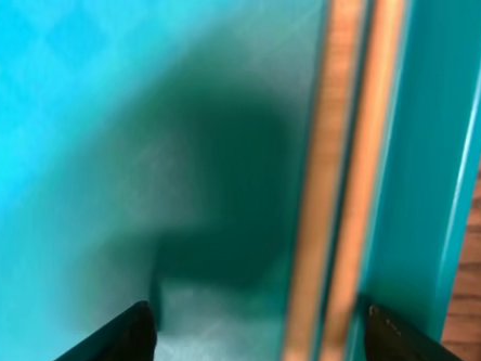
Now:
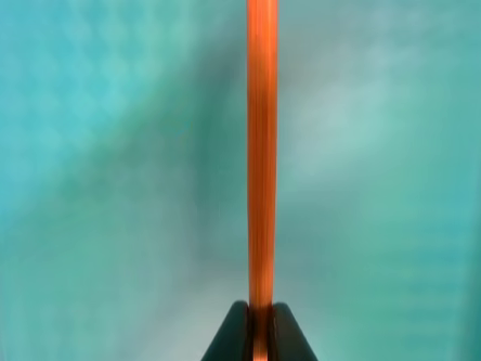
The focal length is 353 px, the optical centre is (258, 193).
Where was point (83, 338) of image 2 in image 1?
out of view
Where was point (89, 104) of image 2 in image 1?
out of view
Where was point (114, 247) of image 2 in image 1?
out of view
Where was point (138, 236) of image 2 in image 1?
out of view
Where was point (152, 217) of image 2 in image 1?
out of view
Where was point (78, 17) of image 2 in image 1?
out of view
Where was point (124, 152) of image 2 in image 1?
out of view
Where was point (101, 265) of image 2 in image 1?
out of view
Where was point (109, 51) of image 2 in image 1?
out of view
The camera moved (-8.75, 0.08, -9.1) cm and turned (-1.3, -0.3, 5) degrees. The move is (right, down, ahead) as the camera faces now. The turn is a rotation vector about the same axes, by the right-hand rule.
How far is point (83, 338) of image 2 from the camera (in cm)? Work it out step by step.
In image 1: out of view, so can't triangulate
Depth ≈ 19.6 cm
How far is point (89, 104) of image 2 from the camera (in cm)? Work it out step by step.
In image 1: out of view, so can't triangulate
Depth ≈ 17.3 cm
